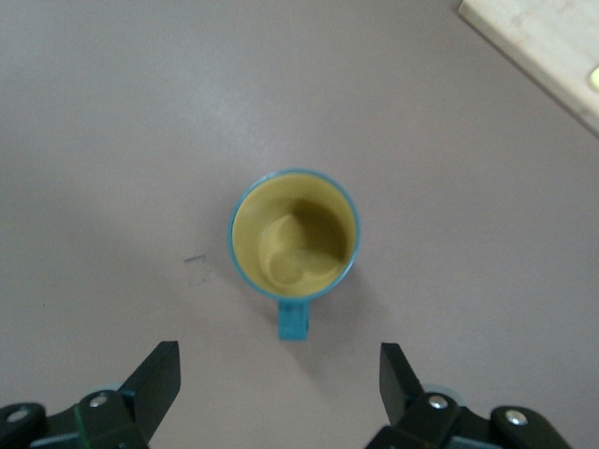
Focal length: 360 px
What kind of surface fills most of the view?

A plain, greyish flat surface

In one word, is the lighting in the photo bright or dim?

Dim

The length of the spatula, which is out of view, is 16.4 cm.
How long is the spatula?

16.4 cm

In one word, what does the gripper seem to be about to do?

Grasping

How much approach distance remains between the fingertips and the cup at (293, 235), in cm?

Roughly 15 centimeters.

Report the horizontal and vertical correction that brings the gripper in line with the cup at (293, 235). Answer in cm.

Right by 0 centimeters, then up by 4 centimeters.

